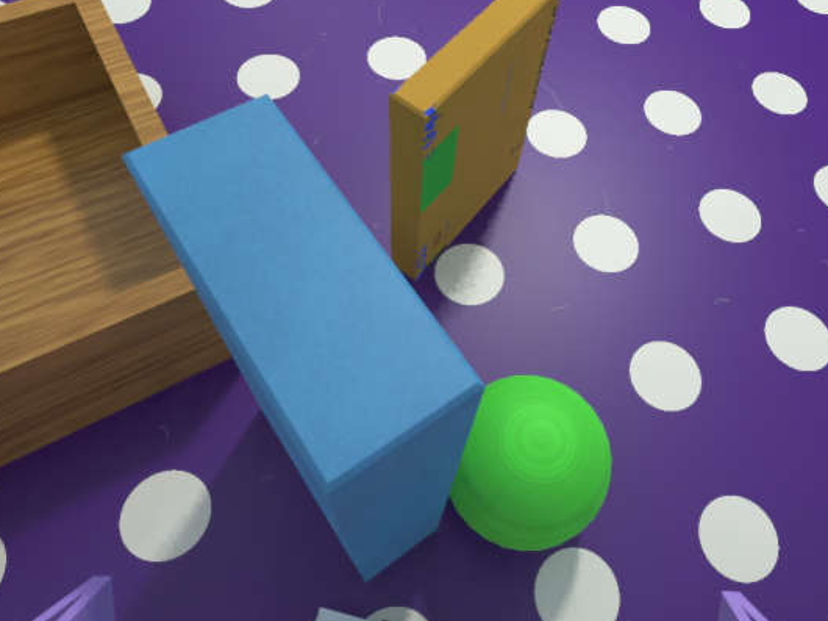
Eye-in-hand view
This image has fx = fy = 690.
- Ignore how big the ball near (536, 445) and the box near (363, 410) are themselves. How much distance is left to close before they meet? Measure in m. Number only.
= 0.004
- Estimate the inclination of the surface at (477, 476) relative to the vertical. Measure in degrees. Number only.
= 41
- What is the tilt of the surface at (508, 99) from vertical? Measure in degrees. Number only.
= 0
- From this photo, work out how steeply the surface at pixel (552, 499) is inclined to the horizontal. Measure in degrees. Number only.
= 37
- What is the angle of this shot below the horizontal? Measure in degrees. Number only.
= 65
